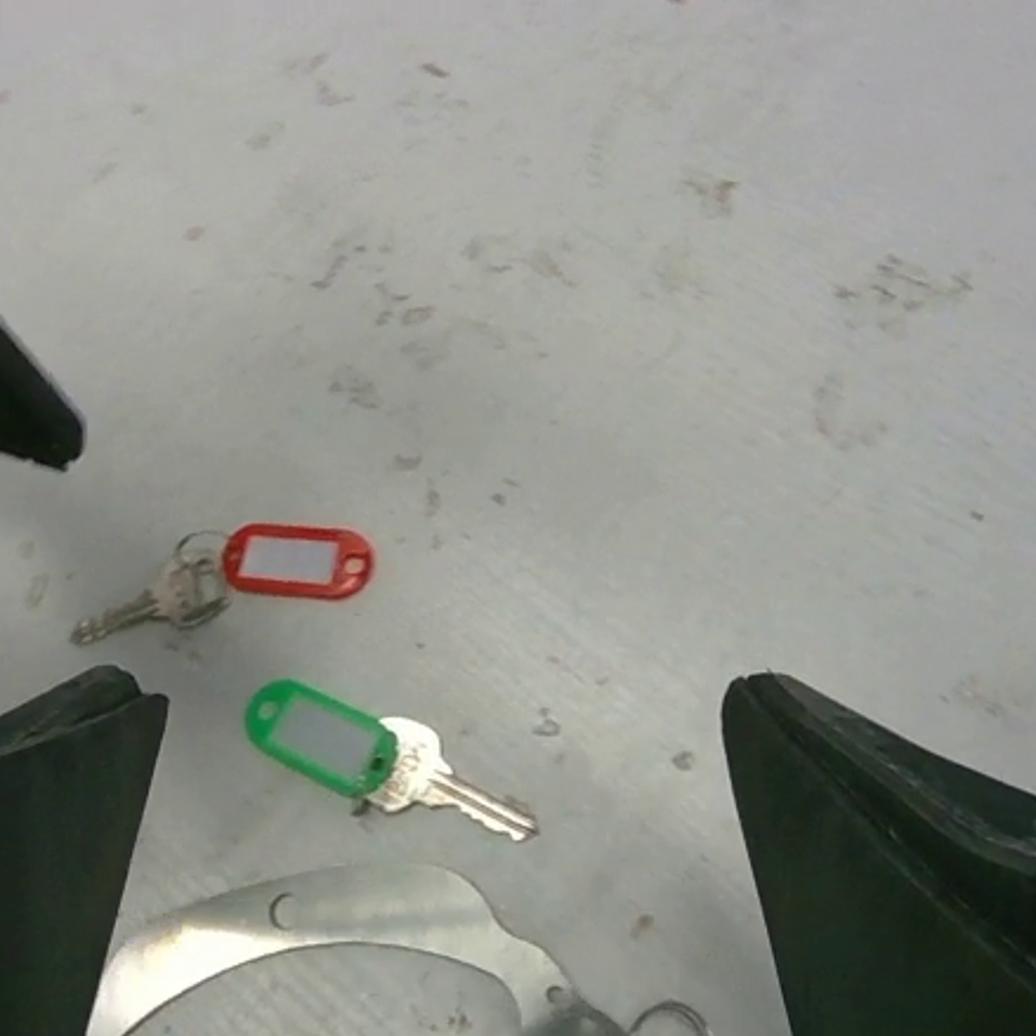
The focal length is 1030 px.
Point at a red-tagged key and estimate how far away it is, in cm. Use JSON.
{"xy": [300, 560], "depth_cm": 31.6}
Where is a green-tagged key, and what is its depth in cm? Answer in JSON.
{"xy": [315, 735], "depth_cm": 29.1}
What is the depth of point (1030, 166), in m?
0.316
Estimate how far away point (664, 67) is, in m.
0.365
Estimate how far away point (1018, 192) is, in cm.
31.4
